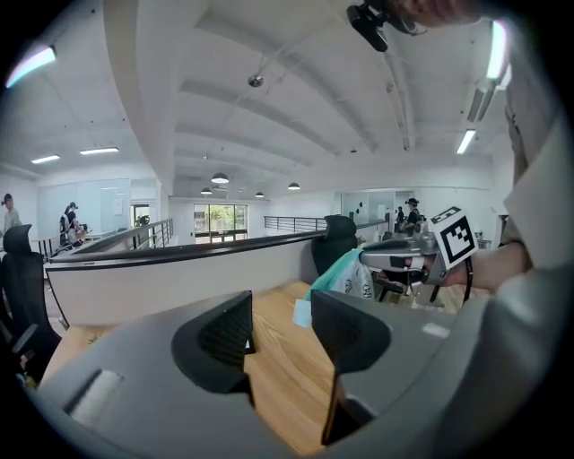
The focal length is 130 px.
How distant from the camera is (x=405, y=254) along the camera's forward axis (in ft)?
0.54

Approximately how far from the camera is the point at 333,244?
3.002 ft

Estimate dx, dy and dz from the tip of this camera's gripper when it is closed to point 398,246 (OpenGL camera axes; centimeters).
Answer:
(20.3, 1.7, -9.3)

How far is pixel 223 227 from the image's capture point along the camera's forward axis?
6.41 metres

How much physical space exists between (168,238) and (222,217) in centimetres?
271.0

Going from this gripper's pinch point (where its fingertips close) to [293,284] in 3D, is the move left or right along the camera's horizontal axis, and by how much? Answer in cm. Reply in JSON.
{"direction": "right", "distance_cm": 5.5}

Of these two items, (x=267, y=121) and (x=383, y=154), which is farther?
(x=383, y=154)

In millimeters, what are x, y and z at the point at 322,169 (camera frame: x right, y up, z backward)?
(1785, 2587, -5765)

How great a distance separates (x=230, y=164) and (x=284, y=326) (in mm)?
6222

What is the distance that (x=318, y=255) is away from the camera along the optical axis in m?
0.84

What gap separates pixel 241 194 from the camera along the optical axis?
6.55 meters

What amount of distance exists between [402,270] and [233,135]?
4997 mm

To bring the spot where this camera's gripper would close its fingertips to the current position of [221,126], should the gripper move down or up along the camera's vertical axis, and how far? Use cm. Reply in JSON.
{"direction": "up", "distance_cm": 296.6}

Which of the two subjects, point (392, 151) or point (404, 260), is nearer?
point (404, 260)

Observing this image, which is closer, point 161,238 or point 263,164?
point 161,238

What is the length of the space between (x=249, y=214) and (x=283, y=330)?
663.6cm

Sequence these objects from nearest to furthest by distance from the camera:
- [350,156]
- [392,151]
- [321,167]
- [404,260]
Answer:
[404,260] → [392,151] → [350,156] → [321,167]

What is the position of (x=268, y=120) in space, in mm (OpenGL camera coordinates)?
(-397, 2908, -3139)

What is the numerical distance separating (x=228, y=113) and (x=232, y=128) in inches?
28.06

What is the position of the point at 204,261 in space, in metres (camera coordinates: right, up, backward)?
(-0.324, -0.143, -0.500)

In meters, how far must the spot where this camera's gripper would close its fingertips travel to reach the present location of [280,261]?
0.67

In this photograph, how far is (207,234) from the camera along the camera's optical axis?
20.090 feet

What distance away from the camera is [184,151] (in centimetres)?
384.6

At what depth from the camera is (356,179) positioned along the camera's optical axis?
4849 millimetres

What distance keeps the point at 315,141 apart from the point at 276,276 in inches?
186.37

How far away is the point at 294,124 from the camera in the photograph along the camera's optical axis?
3.38m

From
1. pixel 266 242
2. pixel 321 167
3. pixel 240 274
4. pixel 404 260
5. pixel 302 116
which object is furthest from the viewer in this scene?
pixel 321 167
